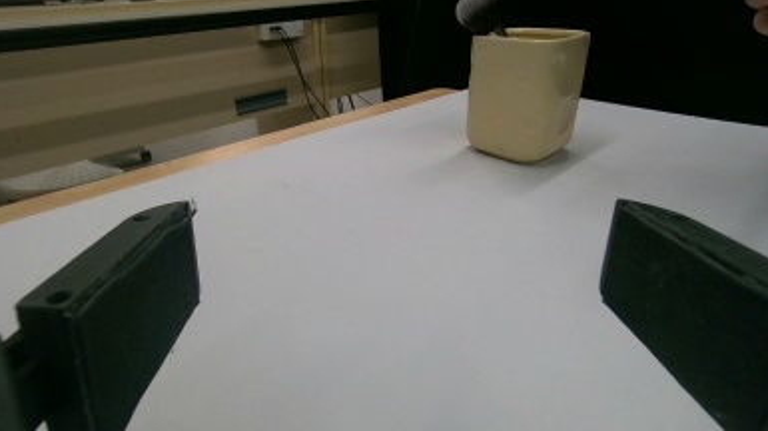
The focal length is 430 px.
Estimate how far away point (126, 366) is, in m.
0.068
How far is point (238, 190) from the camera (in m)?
0.371
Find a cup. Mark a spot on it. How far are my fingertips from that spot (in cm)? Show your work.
Where the fingertips would meet: at (388, 220), depth ≈ 11.4 cm
Cup: at (529, 64), depth ≈ 35.5 cm
Ahead = object depth - fingertip depth = 35.5 - 11.4 = 24.1 cm
Right of the fingertips ≈ 13.7 cm
Down from the fingertips ≈ -11.2 cm
Straight-line distance = √(ahead² + right² + down²) = √(24.1² + 13.7² + (-11.2)²) = 29.9 cm
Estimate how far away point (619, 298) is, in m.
0.087
